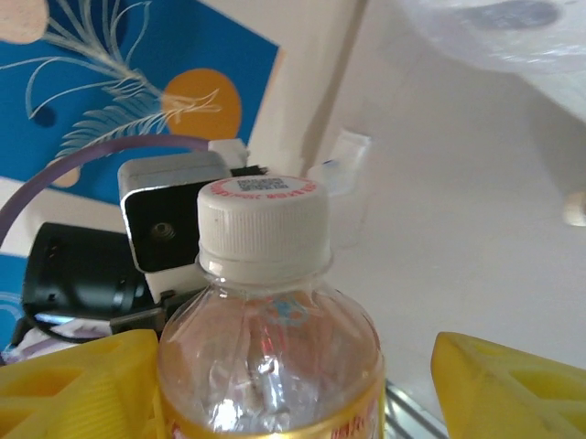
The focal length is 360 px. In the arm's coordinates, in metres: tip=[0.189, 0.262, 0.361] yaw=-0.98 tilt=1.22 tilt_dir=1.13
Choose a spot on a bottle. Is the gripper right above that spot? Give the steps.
Bottle: pixel (271, 352)
Going straight down, the gripper lands at: (296, 347)
Offset right in the picture ≈ 0.012 m, after correcting for the viewing angle (in raw pixels, the point is left of the landing spot)
Offset up in the picture ≈ -0.003 m
Picture right, in the arm's axes = (cos(yaw), sin(yaw)) = (cos(-0.98), sin(-0.98)) = (0.557, -0.830)
Picture up, in the arm's axes = (-sin(yaw), cos(yaw)) = (0.830, 0.557)
Move = offset right × picture right + offset up × picture up = 0.012 × (0.557, -0.830) + (-0.003) × (0.830, 0.557) = (0.004, -0.012) m
New position = tip + move = (0.189, 0.262) + (0.004, -0.012) = (0.193, 0.250) m
Length of the move = √(0.004² + (-0.012)²) = 0.013 m
Lined up (within 0.02 m)? 0.013 < 0.02, so yes
